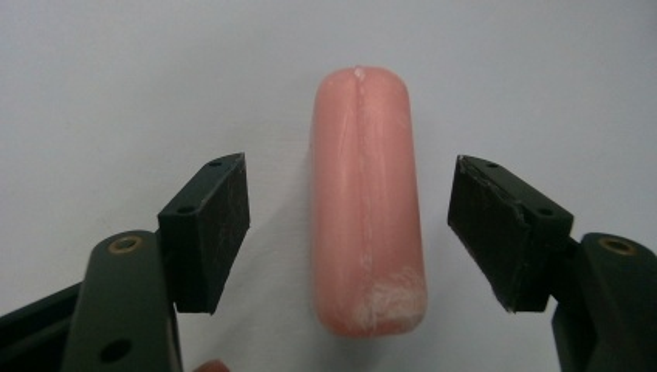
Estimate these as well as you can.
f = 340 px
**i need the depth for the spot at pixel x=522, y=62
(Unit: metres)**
The spot at pixel x=522, y=62 sits about 0.175 metres away.

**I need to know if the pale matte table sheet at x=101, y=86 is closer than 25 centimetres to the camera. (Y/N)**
Y

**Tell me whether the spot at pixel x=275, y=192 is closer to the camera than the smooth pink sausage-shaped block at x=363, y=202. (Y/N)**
N

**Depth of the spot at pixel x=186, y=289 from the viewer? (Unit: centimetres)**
I'd say 7.7 centimetres.

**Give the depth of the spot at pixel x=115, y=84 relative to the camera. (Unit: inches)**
6.0 inches or so.

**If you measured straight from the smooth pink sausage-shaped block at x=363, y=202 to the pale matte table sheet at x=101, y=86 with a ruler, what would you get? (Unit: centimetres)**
Somewhere around 13.7 centimetres.

